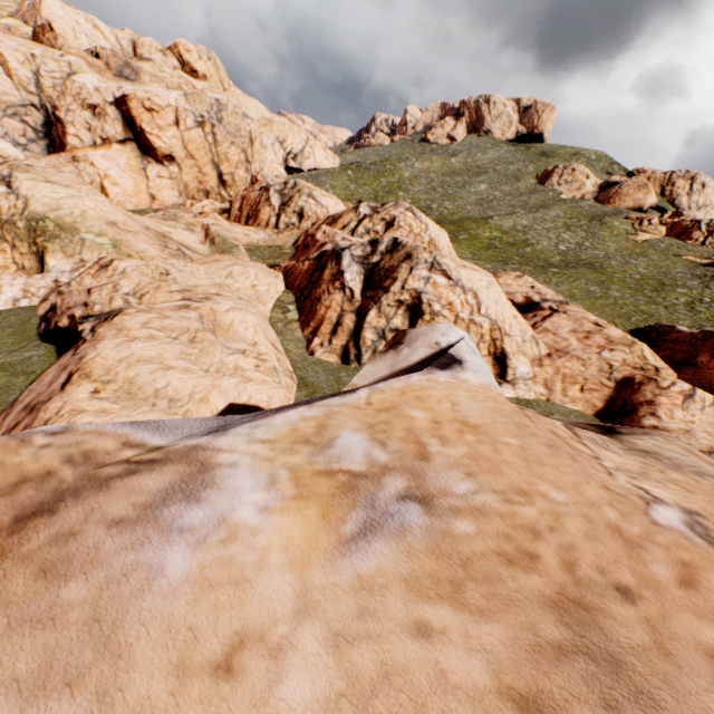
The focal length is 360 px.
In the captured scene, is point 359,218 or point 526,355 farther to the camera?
point 359,218

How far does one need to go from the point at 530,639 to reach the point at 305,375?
15233mm

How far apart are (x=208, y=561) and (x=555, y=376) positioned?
61.0 feet

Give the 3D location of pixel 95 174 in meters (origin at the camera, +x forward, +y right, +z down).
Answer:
(45.84, -33.59, -23.42)

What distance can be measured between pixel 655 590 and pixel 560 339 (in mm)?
19375

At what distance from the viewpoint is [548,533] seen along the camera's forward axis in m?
2.86

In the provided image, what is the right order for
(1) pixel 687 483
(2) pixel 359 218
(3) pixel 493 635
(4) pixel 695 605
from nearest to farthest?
(3) pixel 493 635 < (4) pixel 695 605 < (1) pixel 687 483 < (2) pixel 359 218

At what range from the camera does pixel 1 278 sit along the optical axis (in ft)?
63.8

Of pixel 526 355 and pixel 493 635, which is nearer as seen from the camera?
pixel 493 635

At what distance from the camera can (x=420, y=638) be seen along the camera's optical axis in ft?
7.04

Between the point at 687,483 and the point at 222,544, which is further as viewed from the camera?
the point at 687,483

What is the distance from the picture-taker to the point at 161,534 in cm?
256

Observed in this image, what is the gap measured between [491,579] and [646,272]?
5171 cm

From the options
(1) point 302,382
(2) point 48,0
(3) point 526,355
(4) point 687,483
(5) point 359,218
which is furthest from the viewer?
(2) point 48,0

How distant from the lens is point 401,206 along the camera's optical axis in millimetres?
33562

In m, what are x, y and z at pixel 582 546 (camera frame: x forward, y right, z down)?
(2.81, 1.78, 1.49)

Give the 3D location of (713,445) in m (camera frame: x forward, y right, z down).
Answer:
(13.94, 13.92, 3.46)

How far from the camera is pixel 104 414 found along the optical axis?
10039mm

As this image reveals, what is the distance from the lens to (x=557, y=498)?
320 centimetres

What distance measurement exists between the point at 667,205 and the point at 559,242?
4515cm

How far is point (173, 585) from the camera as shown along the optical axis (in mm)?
2266

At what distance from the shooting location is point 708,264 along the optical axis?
46.3 metres

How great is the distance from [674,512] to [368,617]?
3.05m
